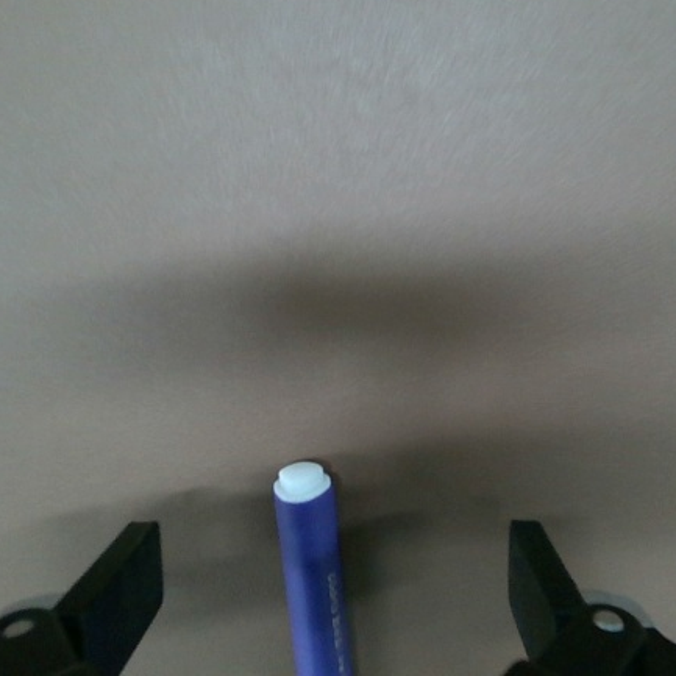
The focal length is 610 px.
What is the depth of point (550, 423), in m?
0.158
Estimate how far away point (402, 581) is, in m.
0.167
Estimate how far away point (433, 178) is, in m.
0.147
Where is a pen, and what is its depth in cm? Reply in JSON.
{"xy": [309, 573], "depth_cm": 15.5}
